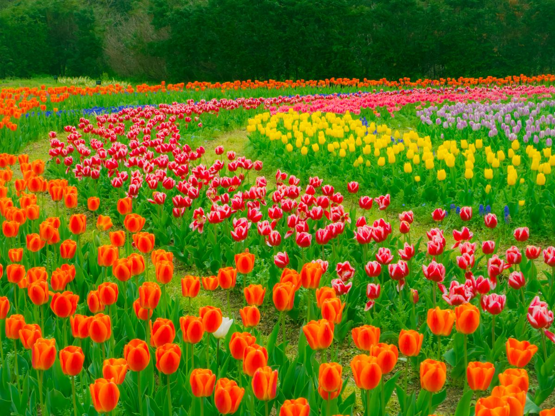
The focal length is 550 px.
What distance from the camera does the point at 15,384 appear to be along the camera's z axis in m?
2.71

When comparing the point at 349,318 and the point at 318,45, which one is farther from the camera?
the point at 318,45

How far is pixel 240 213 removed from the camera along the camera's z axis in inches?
200

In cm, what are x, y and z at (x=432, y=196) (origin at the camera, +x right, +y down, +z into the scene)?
(167, -12, 593)

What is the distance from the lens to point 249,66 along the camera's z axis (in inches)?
943

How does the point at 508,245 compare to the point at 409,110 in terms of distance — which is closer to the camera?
the point at 508,245

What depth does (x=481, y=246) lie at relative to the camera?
4863 mm

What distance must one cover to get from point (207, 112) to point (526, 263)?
873cm

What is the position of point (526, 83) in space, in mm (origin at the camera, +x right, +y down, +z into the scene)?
(8656, -4320, 19059)

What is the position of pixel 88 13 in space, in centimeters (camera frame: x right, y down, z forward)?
(-1138, -1169, 3304)

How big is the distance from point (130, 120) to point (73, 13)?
27533 millimetres

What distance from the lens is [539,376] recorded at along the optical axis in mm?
2597

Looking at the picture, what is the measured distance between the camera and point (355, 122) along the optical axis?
29.0 ft

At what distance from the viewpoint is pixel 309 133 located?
8.15 m

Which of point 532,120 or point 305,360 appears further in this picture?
point 532,120

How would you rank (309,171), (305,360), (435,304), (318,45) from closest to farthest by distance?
(305,360)
(435,304)
(309,171)
(318,45)

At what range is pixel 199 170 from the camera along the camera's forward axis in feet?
17.7

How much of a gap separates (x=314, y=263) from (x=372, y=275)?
0.44m

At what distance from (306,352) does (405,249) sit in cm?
101

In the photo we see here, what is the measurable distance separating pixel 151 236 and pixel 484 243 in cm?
203

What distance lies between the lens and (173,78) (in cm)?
2580

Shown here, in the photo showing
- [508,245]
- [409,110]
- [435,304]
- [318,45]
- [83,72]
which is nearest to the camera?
[435,304]

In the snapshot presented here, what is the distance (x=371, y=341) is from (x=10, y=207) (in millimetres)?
3105
